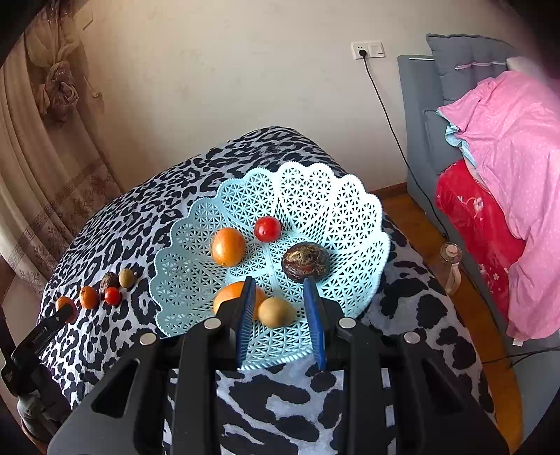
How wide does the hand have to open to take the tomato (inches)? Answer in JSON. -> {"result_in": 1.2}
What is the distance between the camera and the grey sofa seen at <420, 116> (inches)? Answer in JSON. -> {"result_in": 30.8}
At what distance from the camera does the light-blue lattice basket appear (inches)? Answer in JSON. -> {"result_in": 9.2}
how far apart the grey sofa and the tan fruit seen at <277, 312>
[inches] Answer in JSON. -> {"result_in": 44.7}
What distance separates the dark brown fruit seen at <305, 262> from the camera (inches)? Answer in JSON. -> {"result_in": 7.0}
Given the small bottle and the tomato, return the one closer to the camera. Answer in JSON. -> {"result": "tomato"}
